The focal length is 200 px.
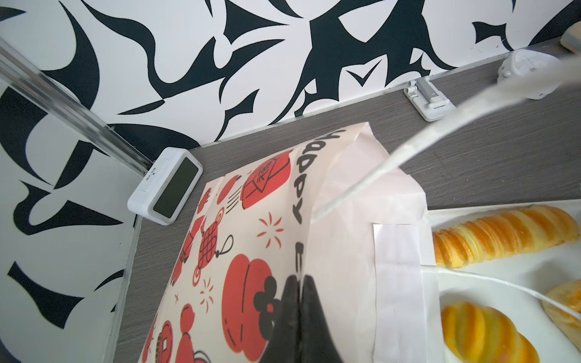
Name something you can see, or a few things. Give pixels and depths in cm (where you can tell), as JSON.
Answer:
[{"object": "white digital clock", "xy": [166, 188], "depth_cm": 37.5}, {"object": "paper bag", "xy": [251, 251]}]

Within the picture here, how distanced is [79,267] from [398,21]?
2.427ft

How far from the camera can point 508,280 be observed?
0.276 meters

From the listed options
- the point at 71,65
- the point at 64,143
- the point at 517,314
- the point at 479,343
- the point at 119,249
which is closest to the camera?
the point at 479,343

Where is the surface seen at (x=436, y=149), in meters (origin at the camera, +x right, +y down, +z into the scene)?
(0.271, -0.044, 0.395)

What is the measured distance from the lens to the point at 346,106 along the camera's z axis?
492mm

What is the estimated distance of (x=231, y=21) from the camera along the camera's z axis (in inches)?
13.95

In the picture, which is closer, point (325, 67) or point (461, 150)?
point (461, 150)

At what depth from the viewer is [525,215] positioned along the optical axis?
283 mm

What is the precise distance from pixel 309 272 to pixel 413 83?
1.684 feet

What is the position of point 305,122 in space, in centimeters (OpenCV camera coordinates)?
(1.9, -11.7, 49.0)

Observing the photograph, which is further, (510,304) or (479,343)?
(510,304)

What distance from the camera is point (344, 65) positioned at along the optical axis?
46.0cm

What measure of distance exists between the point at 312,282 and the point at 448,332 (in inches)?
10.78

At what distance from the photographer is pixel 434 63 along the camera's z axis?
503 millimetres

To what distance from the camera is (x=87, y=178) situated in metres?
0.402

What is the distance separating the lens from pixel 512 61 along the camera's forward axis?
1.363 ft

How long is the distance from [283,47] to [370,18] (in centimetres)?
17.8
